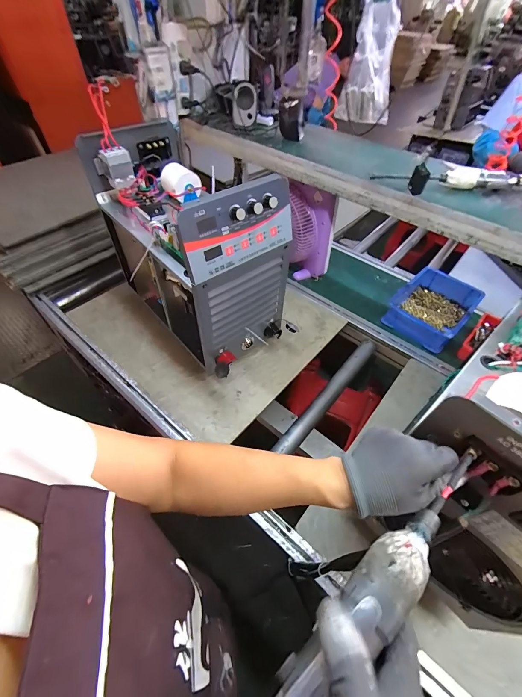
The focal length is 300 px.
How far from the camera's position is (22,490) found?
0.630 feet

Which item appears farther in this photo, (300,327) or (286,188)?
(300,327)

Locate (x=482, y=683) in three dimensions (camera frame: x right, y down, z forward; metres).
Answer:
(0.354, 0.537, 0.483)

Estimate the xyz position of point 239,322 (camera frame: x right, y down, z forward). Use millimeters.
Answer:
(-52, -64, 731)

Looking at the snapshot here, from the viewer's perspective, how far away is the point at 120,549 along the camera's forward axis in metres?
0.220

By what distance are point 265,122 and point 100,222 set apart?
659mm

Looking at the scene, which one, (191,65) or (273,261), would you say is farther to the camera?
(191,65)

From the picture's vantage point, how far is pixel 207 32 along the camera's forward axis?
2.618ft

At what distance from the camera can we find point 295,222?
1011 millimetres

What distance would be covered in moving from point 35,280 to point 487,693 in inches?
57.33

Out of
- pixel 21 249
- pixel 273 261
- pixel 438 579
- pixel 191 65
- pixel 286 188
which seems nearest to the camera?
pixel 438 579

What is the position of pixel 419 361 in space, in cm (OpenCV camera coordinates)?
(48.2, 4.0, 91.8)

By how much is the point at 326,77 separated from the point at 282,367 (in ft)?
5.133

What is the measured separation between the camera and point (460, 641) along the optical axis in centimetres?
51.0

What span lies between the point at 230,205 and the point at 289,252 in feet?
1.953

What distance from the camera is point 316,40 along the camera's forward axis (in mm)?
1122

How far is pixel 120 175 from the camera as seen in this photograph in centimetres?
74.7

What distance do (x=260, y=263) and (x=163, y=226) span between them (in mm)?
217

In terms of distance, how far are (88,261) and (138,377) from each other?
0.539 metres

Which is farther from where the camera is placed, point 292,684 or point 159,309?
point 159,309

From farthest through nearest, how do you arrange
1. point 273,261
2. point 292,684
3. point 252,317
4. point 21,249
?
point 21,249 > point 252,317 > point 273,261 > point 292,684

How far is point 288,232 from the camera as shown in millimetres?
663

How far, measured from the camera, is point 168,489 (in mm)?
321
